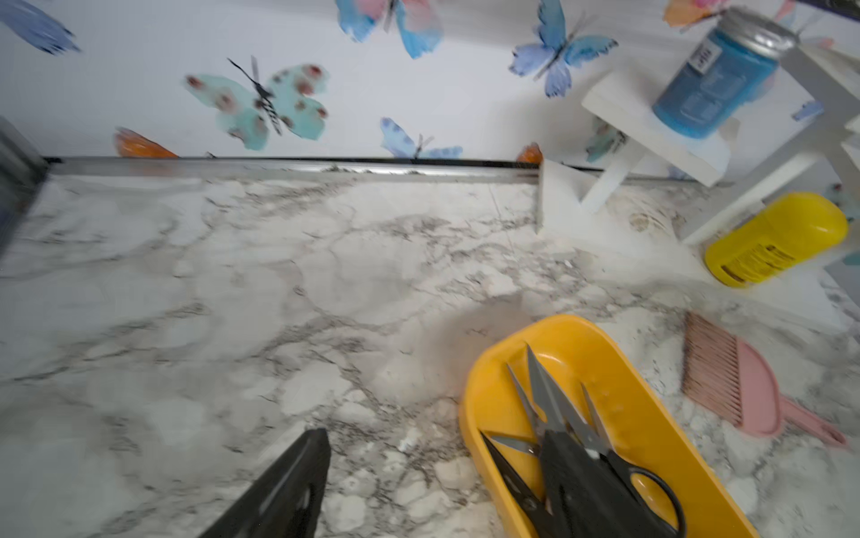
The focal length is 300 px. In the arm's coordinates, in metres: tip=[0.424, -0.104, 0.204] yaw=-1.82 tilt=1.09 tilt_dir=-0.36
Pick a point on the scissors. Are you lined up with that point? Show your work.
Scissors: pixel (551, 398)
Going straight down, the gripper lands at: (386, 480)
Offset right in the image ≈ 0.146 m
Offset up in the image ≈ 0.061 m
Image right, in the arm's axes = (cos(yaw), sin(yaw)) = (cos(-1.82), sin(-1.82)) = (-0.247, -0.969)
Image up, in the arm's axes = (-sin(yaw), cos(yaw)) = (0.969, -0.247)
Move = offset right · image right + offset up · image up = 0.146 · (-0.247, -0.969) + 0.061 · (0.969, -0.247) = (0.023, -0.157) m
Target = tip + move = (0.424, -0.104) + (0.023, -0.157) = (0.447, -0.261) m
Length of the move = √(0.023² + (-0.157)²) = 0.159 m
Lined up (within 0.02 m)? 0.159 ≥ 0.02, so no
